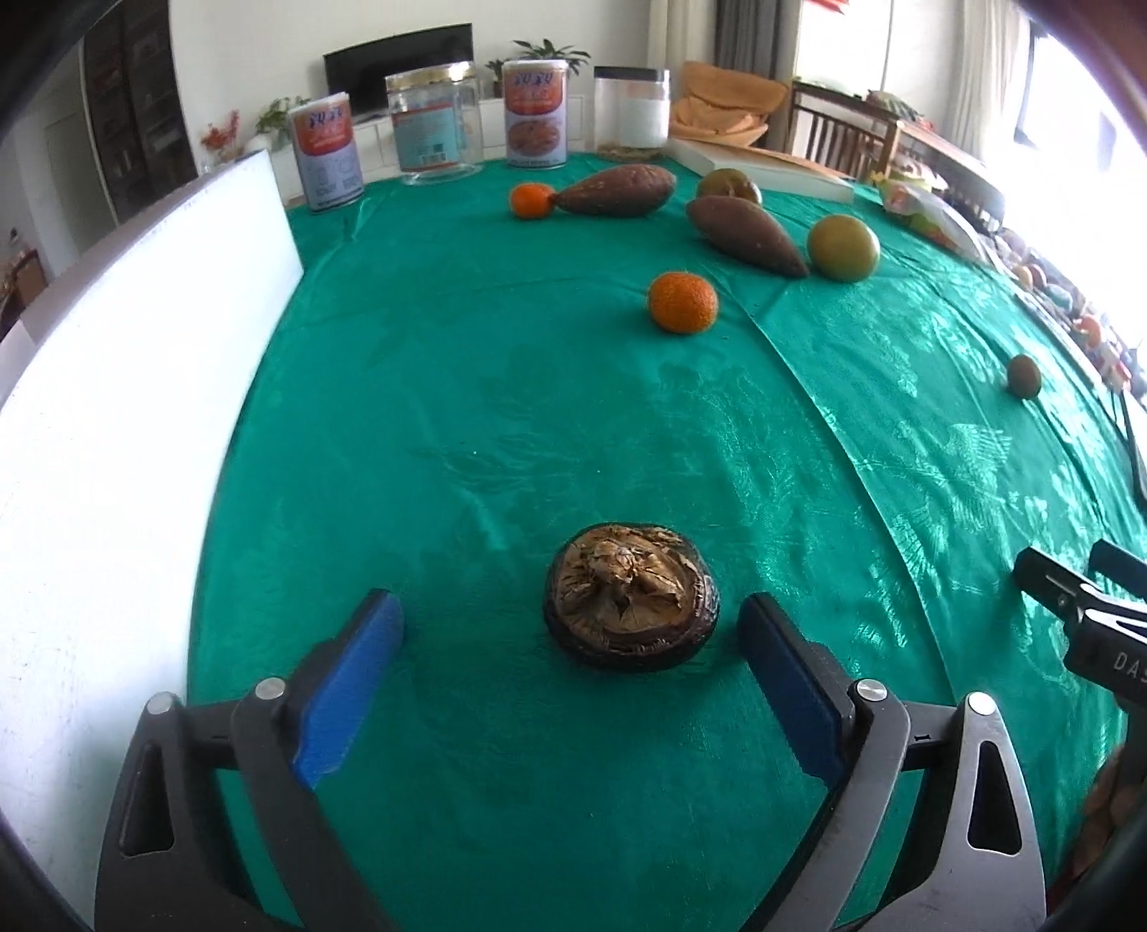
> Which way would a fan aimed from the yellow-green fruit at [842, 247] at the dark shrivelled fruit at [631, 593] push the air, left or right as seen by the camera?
left
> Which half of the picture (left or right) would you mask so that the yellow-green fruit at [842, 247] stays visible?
left
